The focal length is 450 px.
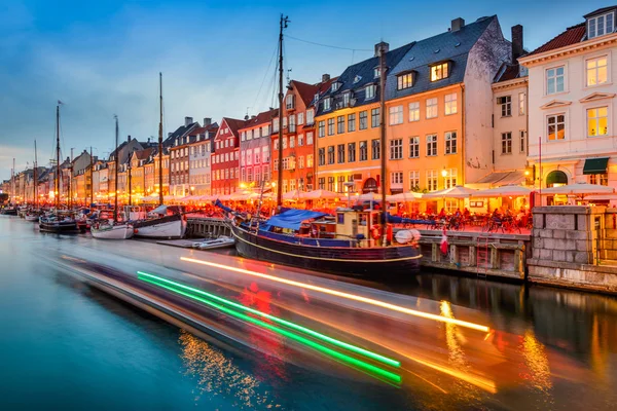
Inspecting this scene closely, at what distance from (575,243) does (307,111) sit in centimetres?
3786

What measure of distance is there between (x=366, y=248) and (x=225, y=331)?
32.4 ft

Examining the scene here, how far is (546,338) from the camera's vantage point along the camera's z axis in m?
13.2

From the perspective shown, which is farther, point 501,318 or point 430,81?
point 430,81

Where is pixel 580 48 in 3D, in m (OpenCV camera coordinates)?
(16.12, -9.29, 26.69)

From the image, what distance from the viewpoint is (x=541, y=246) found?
19.7 metres

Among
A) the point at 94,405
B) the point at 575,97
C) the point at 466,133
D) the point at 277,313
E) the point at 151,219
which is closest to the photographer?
the point at 94,405

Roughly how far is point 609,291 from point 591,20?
57.9 feet

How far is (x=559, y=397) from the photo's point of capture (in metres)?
9.28

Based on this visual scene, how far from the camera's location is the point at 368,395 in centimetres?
921

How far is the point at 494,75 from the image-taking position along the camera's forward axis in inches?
1449

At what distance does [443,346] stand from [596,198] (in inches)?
739

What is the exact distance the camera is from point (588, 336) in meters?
13.4

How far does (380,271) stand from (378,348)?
9717 mm

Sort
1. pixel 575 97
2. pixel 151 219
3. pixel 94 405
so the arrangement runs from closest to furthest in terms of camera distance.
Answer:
pixel 94 405
pixel 575 97
pixel 151 219

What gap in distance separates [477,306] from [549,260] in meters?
4.93

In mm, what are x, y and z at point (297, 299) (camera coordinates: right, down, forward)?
(-395, 3441, 16469)

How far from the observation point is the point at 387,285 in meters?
20.5

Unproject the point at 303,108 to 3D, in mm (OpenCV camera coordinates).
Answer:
(-546, -11470, 53156)

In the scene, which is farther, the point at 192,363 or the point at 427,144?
the point at 427,144

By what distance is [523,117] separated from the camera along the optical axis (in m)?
33.6

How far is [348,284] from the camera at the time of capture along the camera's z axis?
64.8 feet

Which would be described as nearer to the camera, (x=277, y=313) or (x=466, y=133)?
(x=277, y=313)
